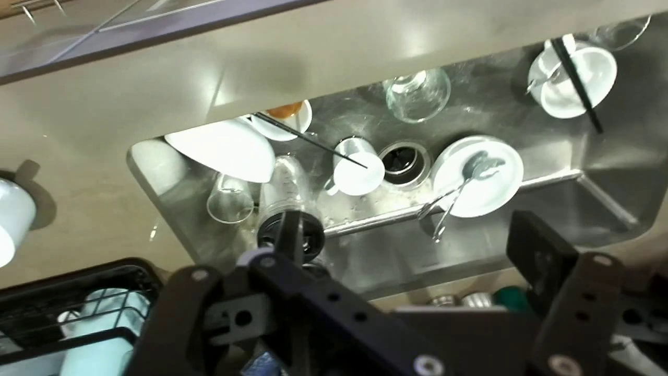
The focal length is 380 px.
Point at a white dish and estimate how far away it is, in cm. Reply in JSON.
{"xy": [223, 144], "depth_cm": 54.7}
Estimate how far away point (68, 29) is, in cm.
43.3
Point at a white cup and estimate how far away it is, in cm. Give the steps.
Pixel: (356, 180)
Opposite edges: (350, 195), (365, 140)
Size in the image = √((365 - 350)² + (195 - 140)²) = 57 px
Real size ≈ 10.1 cm
Depth = focal length × real size / size in the image = 380 × 10.1 / 57 = 67.3 cm
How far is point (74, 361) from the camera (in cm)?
46.3
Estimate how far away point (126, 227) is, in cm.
50.8
